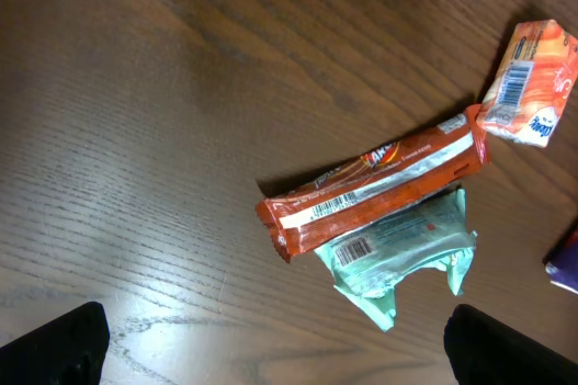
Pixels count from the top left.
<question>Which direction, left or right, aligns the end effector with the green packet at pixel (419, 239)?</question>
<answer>Right</answer>
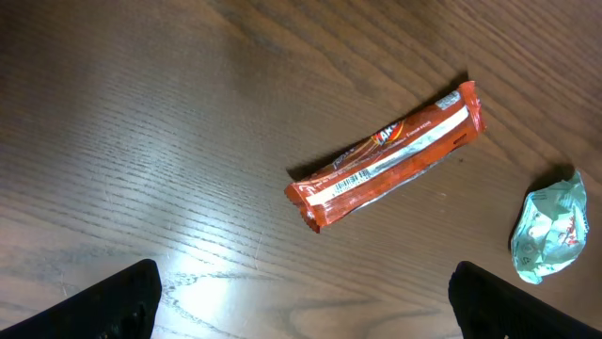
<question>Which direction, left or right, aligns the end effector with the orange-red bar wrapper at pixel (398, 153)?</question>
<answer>Right</answer>
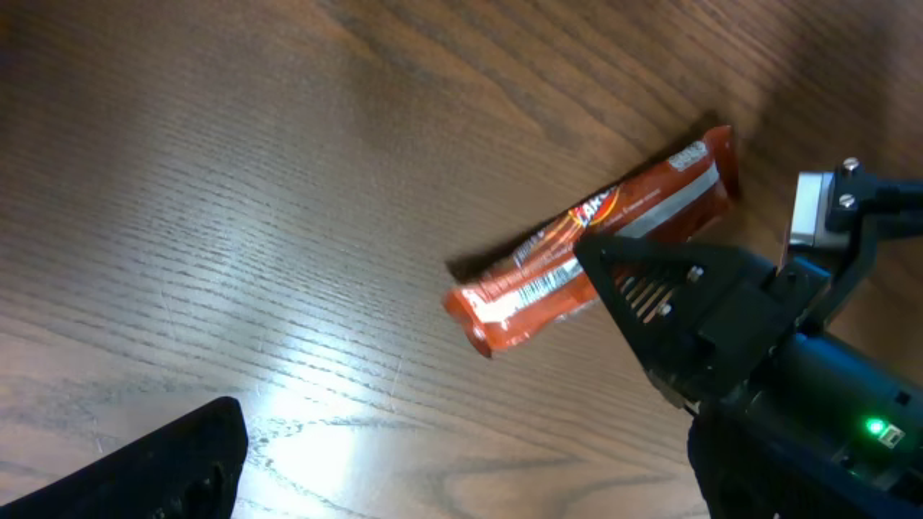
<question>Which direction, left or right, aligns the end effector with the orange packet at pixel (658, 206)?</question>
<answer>Right</answer>
